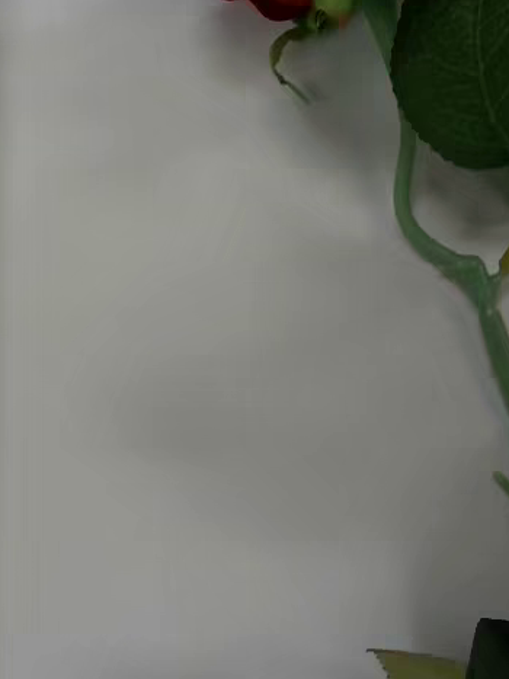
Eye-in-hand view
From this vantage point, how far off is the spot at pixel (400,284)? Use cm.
16.5 centimeters.

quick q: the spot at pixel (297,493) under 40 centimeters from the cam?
Yes.

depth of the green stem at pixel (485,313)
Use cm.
15.8 centimeters.

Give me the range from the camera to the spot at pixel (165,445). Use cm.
16.7 centimeters.

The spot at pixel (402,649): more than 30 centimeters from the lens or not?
No.

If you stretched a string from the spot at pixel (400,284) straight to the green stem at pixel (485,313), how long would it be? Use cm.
2.4 centimeters.

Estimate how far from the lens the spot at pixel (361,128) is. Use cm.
17.3 centimeters.

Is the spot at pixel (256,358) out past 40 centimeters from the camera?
No.

